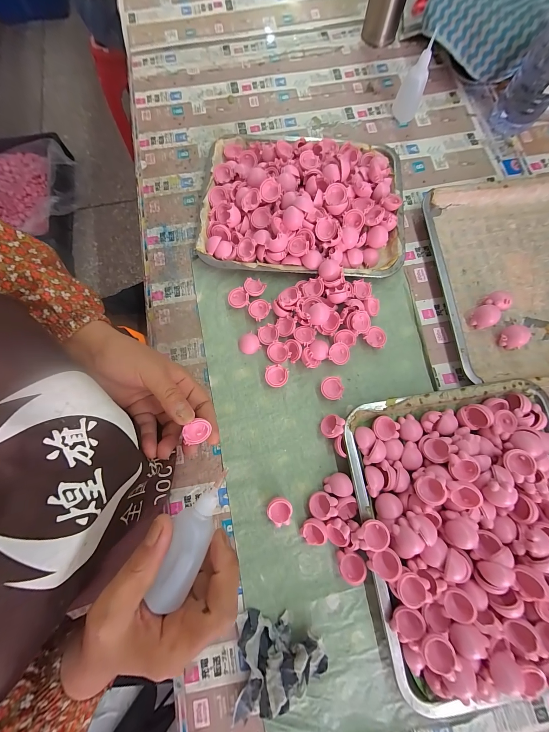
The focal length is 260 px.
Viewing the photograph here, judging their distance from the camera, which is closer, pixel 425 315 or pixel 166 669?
pixel 166 669

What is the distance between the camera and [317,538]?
0.992 feet

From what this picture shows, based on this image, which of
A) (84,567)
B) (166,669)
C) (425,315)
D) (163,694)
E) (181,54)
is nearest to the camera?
(166,669)

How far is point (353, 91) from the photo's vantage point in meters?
0.479

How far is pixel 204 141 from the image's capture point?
1.483 ft

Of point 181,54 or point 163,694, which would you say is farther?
point 181,54

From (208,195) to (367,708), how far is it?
65.9cm

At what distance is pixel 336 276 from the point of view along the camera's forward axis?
13.81 inches

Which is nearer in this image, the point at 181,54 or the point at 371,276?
the point at 371,276

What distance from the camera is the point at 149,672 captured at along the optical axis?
17.3 centimetres

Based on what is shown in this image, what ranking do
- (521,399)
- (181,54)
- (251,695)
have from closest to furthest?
1. (251,695)
2. (521,399)
3. (181,54)

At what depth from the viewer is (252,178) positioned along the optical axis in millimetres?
382

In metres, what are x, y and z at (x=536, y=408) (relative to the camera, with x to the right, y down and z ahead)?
(0.319, 0.052, 0.318)

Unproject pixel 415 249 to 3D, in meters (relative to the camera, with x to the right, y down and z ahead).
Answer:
(0.217, -0.180, 0.402)

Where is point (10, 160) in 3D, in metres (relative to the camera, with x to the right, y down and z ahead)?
(-1.303, -1.017, 1.290)

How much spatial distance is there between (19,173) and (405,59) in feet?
5.814

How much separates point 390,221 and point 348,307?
0.484 feet

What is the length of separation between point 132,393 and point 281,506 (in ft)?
0.705

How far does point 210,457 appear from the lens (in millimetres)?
335

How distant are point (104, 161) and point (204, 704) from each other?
206.0 cm

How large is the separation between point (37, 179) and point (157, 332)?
5.399ft

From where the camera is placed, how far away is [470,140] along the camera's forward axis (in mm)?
446

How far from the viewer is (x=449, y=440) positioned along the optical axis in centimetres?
30.3
